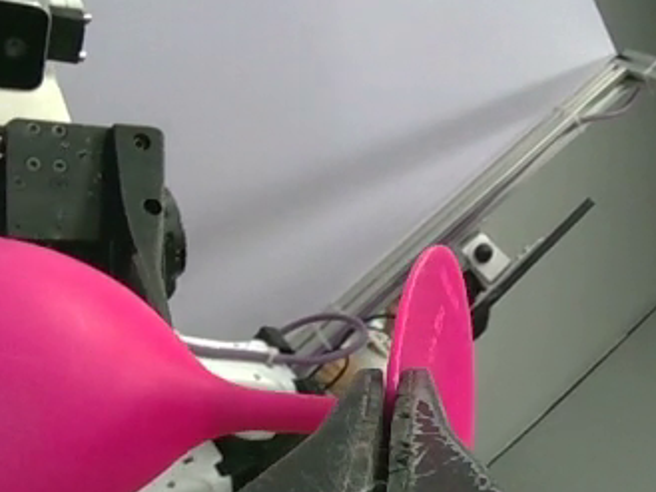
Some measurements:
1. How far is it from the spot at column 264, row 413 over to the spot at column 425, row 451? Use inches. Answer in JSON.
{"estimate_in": 3.3}
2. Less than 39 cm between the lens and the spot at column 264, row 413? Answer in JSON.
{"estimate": true}
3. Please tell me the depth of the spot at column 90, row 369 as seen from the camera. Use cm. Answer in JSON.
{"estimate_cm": 16.9}
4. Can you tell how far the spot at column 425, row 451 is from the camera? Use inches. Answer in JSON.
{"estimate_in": 3.8}
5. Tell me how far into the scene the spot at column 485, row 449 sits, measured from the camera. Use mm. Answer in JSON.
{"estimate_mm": 3061}
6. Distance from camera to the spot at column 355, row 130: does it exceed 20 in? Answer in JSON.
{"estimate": true}
